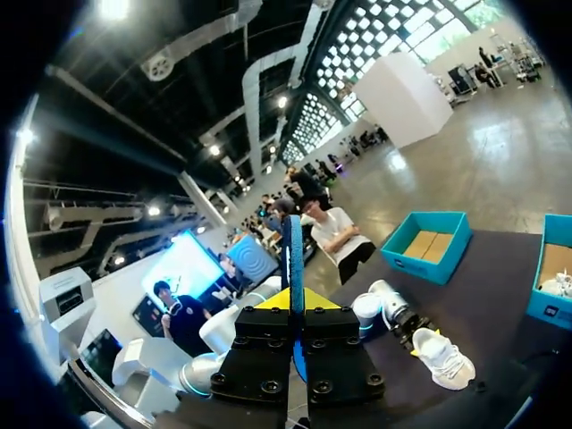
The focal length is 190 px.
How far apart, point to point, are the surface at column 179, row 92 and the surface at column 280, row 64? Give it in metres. 3.31
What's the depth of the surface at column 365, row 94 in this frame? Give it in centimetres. 467
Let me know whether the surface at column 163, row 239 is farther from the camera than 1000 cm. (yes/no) no
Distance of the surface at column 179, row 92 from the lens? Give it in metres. 3.13
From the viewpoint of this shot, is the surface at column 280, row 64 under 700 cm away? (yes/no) yes
